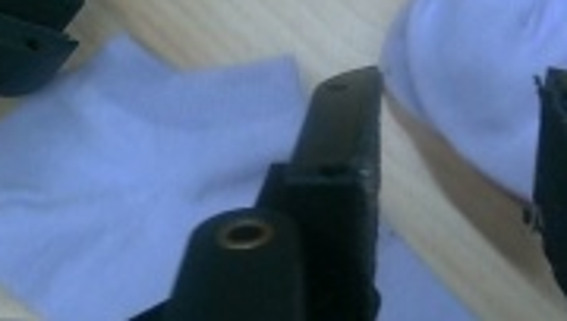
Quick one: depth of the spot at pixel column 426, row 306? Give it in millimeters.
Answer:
177
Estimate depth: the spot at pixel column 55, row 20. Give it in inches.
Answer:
7.5
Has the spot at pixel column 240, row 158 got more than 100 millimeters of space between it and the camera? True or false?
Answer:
true
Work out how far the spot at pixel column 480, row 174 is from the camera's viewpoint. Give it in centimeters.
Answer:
19.0
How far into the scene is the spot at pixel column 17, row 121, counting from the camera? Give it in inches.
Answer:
8.0
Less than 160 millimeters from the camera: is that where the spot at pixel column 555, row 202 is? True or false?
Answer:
true
